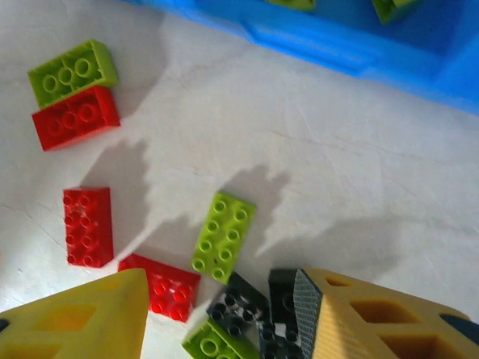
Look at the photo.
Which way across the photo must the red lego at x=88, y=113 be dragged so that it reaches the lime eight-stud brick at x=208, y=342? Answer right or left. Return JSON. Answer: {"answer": "right"}
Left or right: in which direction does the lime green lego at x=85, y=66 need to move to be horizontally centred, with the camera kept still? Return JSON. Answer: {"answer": "right"}
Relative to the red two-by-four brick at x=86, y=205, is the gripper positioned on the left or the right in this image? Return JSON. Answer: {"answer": "right"}
